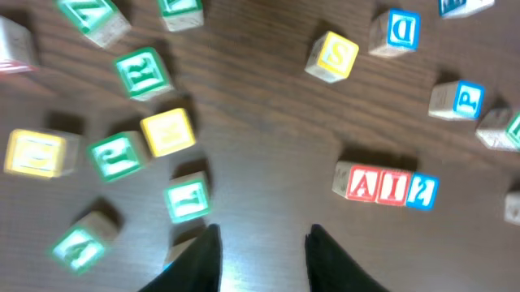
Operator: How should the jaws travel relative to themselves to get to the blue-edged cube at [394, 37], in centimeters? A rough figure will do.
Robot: Right: 11 cm, up: 6 cm and forward: 17 cm
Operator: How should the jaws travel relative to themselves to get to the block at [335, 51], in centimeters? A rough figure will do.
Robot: Right: 6 cm, up: 5 cm and forward: 16 cm
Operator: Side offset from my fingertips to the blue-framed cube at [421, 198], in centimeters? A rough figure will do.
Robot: Right: 15 cm
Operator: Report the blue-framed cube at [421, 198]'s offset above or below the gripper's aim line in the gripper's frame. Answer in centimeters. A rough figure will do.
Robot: Down: 8 cm
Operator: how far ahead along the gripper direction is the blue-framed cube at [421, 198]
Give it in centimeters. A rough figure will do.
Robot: 13 cm
